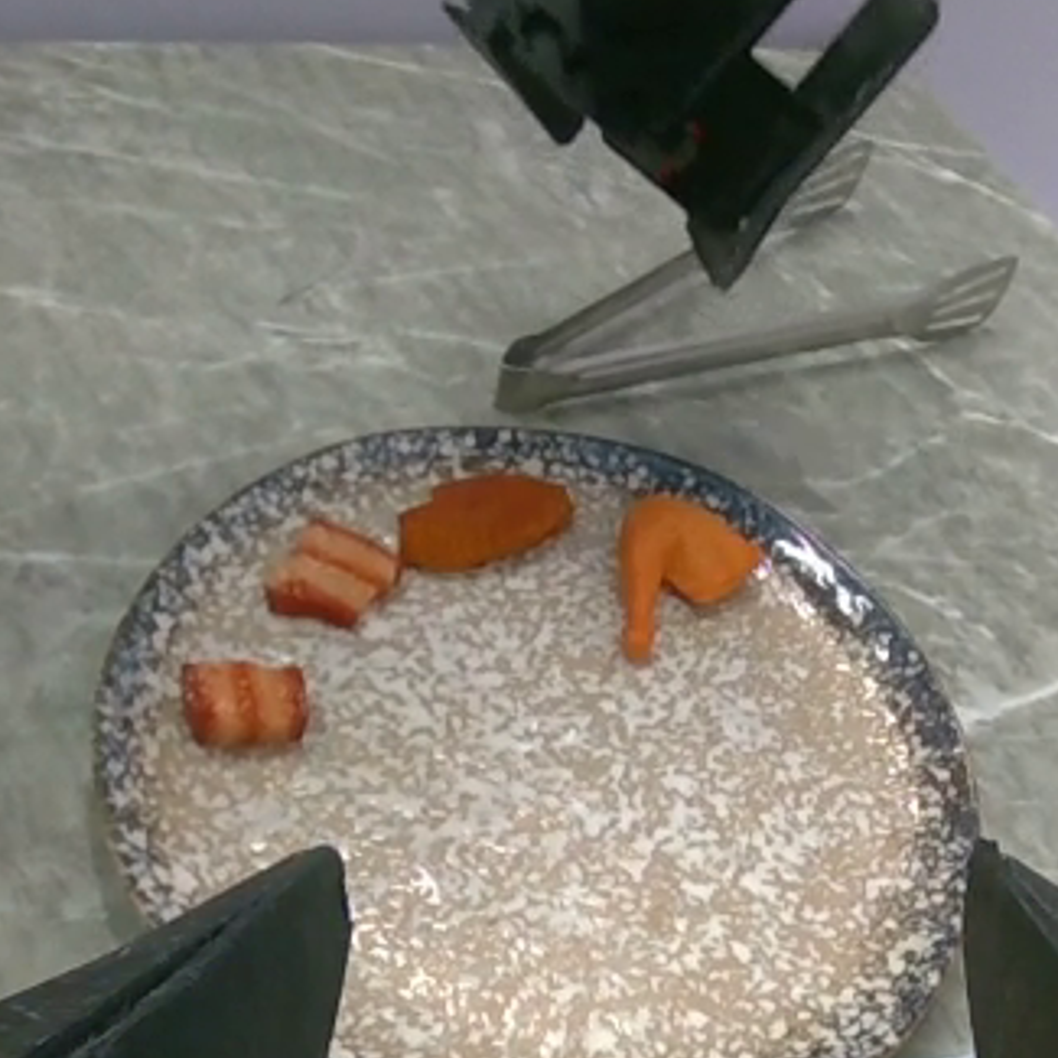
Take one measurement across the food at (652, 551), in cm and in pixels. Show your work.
Actual size ≈ 4.1 cm
Edges: (625, 515), (694, 605)
Apparent size = √((694 − 625)² + (605 − 515)²) = 113 px
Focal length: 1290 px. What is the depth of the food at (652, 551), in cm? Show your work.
Depth = focal length × actual size ÷ apparent size = 1290 × 4.1 ÷ 113 = 46.8 cm
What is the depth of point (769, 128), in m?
0.395
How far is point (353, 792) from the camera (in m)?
0.382
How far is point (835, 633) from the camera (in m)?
0.467
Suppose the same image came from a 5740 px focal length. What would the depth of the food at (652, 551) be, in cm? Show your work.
Depth = focal length × actual size ÷ apparent size = 5740 × 4.1 ÷ 113 = 208.3 cm
